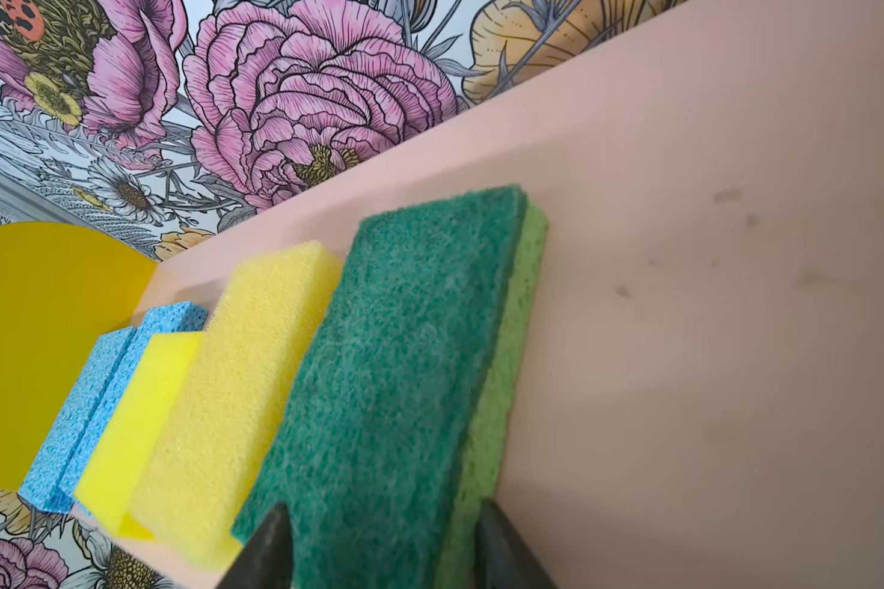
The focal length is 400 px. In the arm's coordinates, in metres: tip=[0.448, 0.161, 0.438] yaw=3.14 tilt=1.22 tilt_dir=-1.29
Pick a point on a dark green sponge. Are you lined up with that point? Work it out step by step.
Dark green sponge: at (397, 360)
Spot straight below the gripper: (378, 523)
Gap right in the picture ~ 0.009 m
Gap up in the picture ~ 0.036 m
Picture right, in the arm's axes = (cos(yaw), sin(yaw)) = (cos(3.14), sin(3.14)) = (-1.000, 0.002)
Picture up, in the arm's axes = (-sin(yaw), cos(yaw)) = (-0.002, -1.000)
Move = gap right * picture right + gap up * picture up = 0.009 * (-1.000, 0.002) + 0.036 * (-0.002, -1.000) = (-0.009, -0.036) m
Target = tip + move = (0.448, 0.161) + (-0.009, -0.036) = (0.439, 0.125) m
Length of the move = sqrt((-0.009)**2 + (-0.036)**2) = 0.037 m
Lined up (within 0.02 m)? 0.037 >= 0.02, so no
